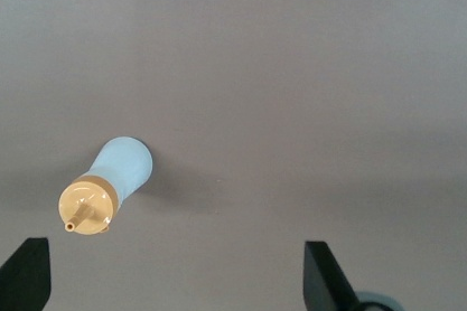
[request] How far in front of the tool tip does the bottle sit along the gripper's pointing direction, ignoring sideways offset?
A: 1107 mm B: 659 mm C: 393 mm D: 234 mm
[reply] D
[request] Does reaching the bottle mean moving the hand left or right?
A: right B: left
[reply] B
